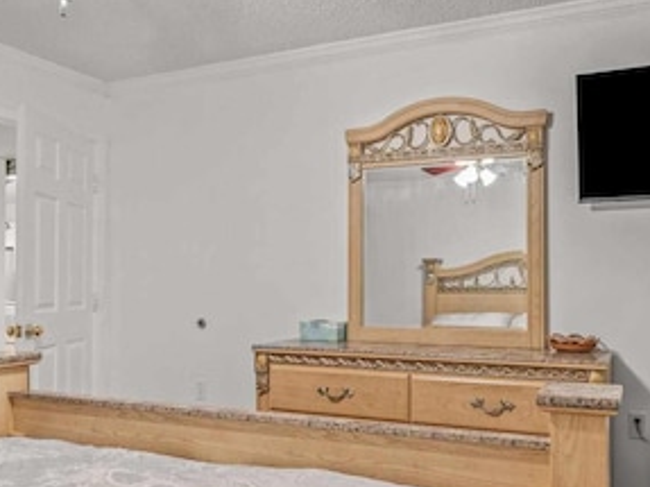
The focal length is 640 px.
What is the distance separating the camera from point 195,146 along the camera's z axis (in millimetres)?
4152

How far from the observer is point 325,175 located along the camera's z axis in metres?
3.65

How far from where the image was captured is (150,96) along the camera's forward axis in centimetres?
436

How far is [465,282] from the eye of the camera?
3.11 metres

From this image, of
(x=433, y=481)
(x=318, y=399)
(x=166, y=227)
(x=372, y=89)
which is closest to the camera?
(x=433, y=481)

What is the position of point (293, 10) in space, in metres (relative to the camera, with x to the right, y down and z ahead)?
(-0.12, -1.10, 3.18)

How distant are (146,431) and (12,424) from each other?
21.3 inches

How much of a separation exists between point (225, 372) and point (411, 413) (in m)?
1.56

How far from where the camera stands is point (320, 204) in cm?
366

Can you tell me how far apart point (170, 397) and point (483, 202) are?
92.5 inches

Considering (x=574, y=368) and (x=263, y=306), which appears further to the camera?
(x=263, y=306)

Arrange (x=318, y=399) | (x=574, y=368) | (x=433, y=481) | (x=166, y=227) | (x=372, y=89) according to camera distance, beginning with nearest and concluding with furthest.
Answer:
(x=433, y=481) < (x=574, y=368) < (x=318, y=399) < (x=372, y=89) < (x=166, y=227)

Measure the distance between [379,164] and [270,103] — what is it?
85 centimetres

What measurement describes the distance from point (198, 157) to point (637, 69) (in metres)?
2.59

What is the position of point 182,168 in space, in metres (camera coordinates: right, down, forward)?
(-0.85, -0.45, 4.20)

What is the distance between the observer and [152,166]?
14.2 ft

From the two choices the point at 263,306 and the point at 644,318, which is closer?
the point at 644,318

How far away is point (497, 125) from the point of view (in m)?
3.12

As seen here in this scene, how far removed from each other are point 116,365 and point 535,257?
2.84 meters

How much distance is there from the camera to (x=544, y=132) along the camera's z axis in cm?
302

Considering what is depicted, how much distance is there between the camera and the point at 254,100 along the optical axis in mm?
3935

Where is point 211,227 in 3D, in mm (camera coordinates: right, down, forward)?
(-659, -83, 4057)

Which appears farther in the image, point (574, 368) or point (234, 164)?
point (234, 164)
